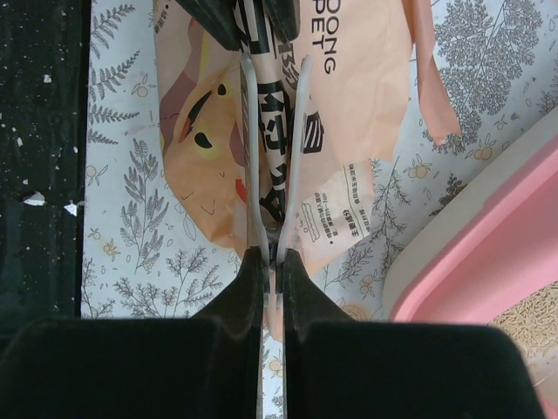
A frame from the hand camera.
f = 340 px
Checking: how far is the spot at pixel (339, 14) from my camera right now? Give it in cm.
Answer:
It's 14.4 cm away.
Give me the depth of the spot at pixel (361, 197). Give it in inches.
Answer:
Close to 8.3 in.
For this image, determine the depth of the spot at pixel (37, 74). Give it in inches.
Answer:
9.6 in or so.
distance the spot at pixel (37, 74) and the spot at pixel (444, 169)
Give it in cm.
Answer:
32.7 cm
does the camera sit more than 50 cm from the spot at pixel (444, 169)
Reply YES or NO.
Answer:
NO
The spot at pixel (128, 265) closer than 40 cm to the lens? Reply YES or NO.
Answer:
YES
